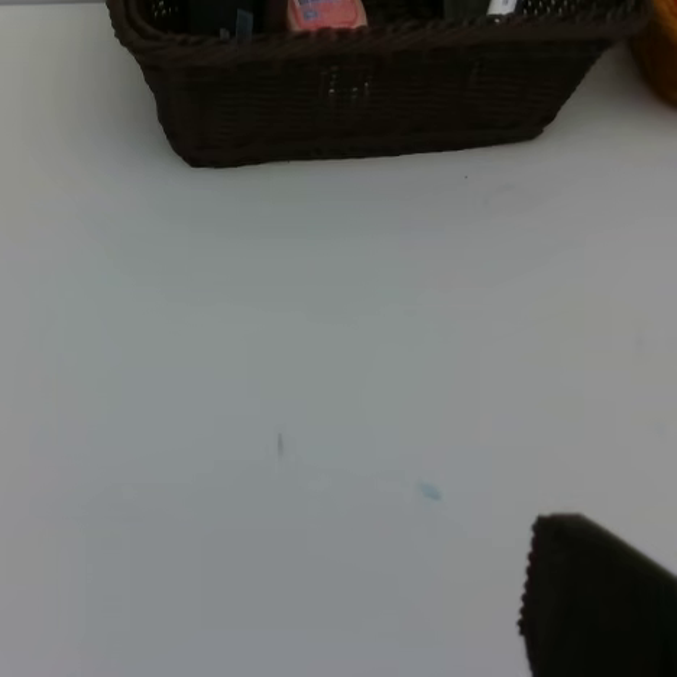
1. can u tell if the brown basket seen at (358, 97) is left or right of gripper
right
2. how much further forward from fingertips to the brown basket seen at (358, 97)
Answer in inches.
~10.2 inches
